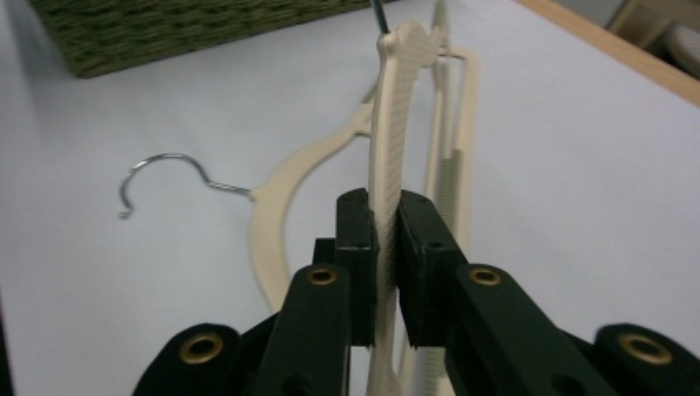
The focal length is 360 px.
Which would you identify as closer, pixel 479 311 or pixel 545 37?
pixel 479 311

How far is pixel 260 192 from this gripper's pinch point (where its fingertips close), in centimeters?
12.2

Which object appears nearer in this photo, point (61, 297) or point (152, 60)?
point (61, 297)

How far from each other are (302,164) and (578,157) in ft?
0.655

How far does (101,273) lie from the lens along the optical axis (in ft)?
0.591

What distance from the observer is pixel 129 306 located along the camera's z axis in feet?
0.565

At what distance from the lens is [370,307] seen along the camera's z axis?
78mm

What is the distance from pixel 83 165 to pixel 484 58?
32.4 cm

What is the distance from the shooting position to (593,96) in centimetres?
30.6

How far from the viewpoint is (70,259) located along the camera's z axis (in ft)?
0.600

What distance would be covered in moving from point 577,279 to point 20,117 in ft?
1.190

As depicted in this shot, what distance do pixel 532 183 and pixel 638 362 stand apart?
208mm

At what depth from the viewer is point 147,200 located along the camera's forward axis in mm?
208

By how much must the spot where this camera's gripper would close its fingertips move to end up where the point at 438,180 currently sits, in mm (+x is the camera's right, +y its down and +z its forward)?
(50, -18, 123)

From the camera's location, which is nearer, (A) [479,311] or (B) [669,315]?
(A) [479,311]

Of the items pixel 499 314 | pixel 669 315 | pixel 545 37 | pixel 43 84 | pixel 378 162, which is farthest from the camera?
pixel 545 37

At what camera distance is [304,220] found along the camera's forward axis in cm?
21.0

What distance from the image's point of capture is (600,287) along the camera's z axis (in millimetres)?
200

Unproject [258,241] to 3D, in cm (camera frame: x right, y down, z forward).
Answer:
(-5.0, 2.4, 19.8)

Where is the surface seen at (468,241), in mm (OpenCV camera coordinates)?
(69, 26, 210)

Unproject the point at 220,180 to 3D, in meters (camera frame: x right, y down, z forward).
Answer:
(-0.079, -0.011, 0.220)

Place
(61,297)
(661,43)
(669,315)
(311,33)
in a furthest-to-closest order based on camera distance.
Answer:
(661,43) → (311,33) → (669,315) → (61,297)

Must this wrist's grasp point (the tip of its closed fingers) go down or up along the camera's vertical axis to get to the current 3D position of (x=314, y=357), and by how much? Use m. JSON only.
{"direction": "down", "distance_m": 0.017}

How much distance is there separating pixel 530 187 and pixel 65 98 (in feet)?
1.077

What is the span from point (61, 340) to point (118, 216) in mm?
66

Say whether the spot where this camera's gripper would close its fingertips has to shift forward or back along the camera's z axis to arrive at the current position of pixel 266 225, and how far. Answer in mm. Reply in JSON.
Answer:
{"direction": "forward", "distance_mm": 92}

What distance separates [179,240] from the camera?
19.5 cm
